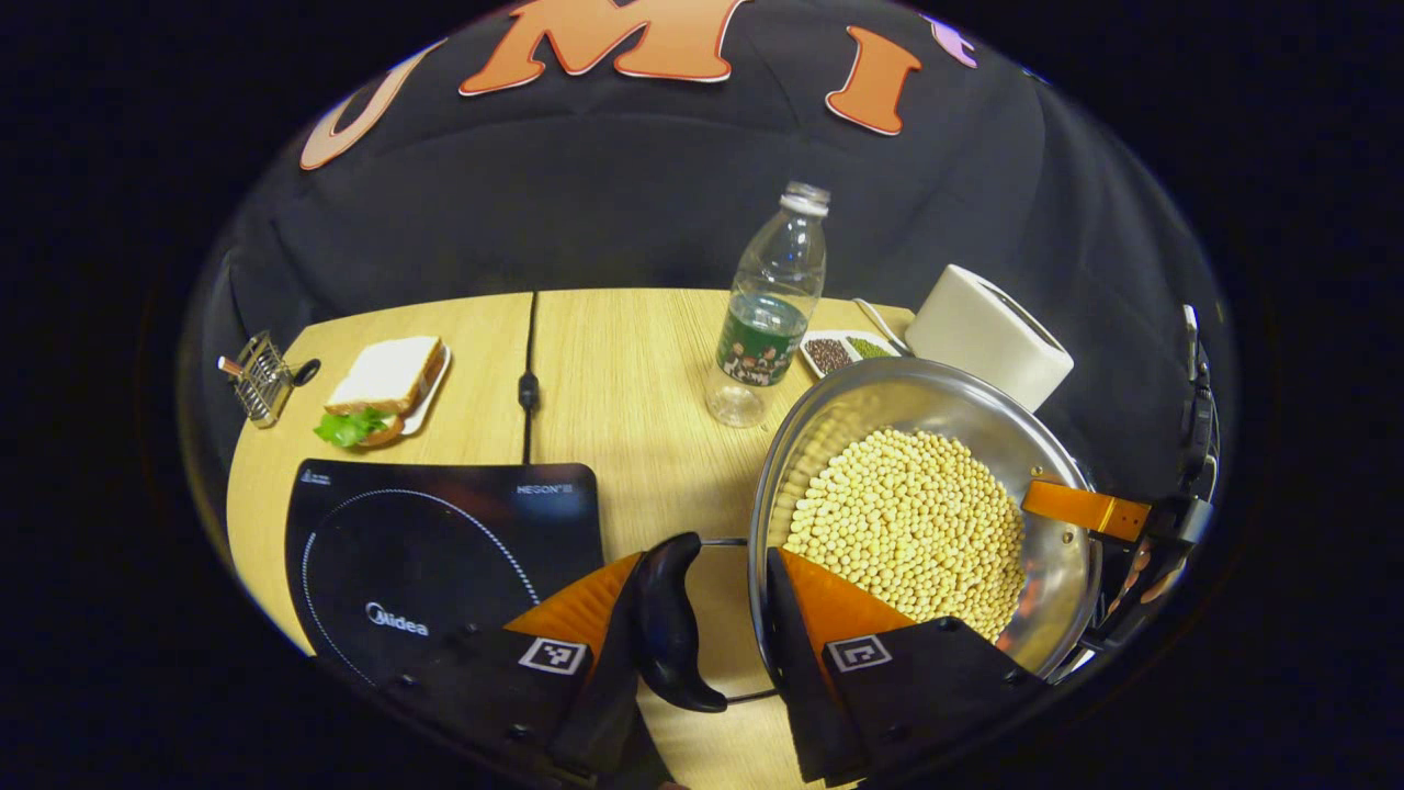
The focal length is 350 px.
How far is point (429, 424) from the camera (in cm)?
25.6
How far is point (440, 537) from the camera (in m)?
0.151
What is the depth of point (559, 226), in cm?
37.2
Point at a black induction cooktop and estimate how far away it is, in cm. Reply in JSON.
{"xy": [431, 550], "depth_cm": 14.3}
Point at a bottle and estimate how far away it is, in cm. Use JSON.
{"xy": [777, 286], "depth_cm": 21.9}
